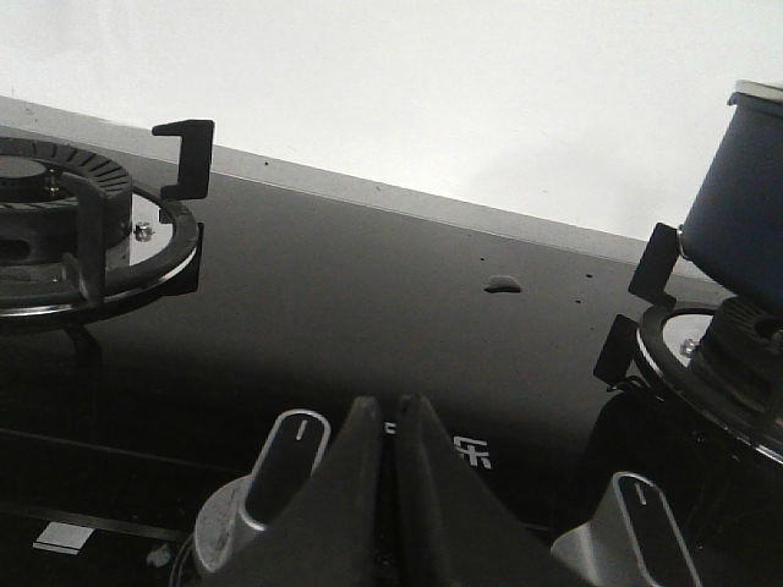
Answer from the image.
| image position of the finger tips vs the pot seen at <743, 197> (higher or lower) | lower |
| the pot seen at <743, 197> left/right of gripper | right |
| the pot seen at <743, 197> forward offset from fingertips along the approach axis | 18.7 cm |
